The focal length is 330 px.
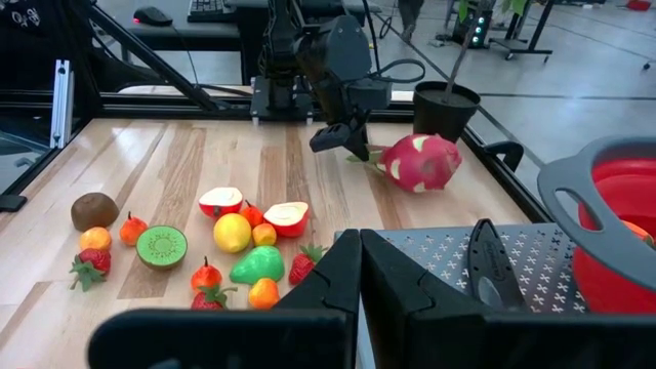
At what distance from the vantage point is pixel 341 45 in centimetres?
40.3

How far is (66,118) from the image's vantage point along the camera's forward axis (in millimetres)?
559

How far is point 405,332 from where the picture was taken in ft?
0.198

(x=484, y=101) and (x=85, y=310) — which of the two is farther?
(x=484, y=101)

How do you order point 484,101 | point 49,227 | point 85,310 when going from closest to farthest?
1. point 85,310
2. point 49,227
3. point 484,101

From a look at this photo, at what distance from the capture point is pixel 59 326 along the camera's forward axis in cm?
31.4

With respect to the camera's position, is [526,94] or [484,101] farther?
[526,94]

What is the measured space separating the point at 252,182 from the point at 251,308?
0.217 metres

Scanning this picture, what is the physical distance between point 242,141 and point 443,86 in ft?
1.303

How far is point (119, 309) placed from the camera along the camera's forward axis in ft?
1.092

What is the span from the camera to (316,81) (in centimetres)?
48.1

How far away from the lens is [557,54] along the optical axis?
4.811 meters

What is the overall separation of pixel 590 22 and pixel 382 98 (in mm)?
7098

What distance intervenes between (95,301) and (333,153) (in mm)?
403

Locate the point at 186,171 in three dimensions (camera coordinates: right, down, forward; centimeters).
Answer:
(-22.4, -2.3, 52.3)

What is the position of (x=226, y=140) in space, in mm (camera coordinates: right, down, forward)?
(-186, -83, 606)

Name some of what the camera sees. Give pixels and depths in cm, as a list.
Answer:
- dragon fruit [422,162]: 46.9 cm

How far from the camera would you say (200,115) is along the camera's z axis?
0.657 metres
